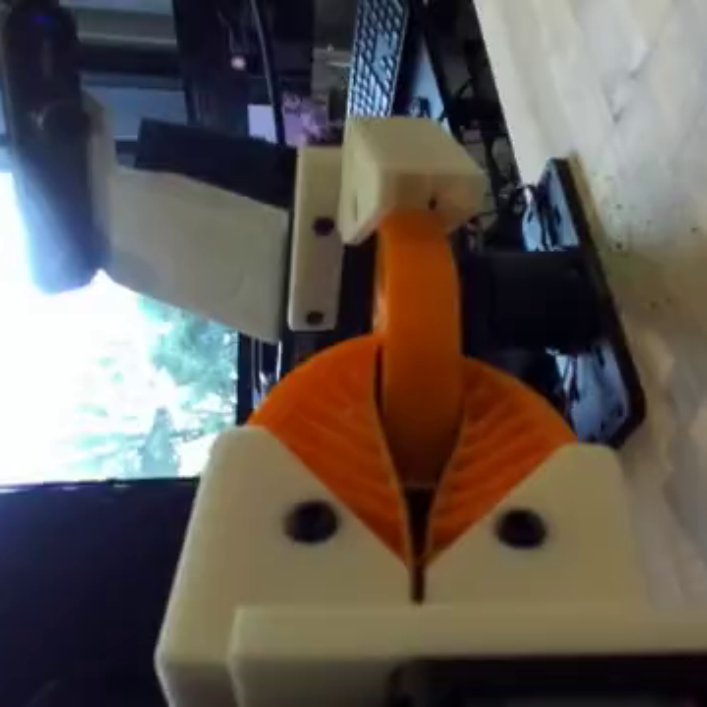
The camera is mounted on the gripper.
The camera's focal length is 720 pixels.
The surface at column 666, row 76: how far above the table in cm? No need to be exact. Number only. 0
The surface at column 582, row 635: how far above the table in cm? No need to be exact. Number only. 16
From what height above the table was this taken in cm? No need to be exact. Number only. 20
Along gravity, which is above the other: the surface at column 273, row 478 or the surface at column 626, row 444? surface at column 273, row 478
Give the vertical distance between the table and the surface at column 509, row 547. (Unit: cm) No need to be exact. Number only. 16
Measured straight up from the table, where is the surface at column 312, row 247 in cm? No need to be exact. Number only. 18
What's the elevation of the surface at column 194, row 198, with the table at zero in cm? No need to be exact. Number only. 23
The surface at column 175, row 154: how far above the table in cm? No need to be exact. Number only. 24
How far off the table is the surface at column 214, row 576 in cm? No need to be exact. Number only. 21
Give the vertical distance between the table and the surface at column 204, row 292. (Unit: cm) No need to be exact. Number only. 22
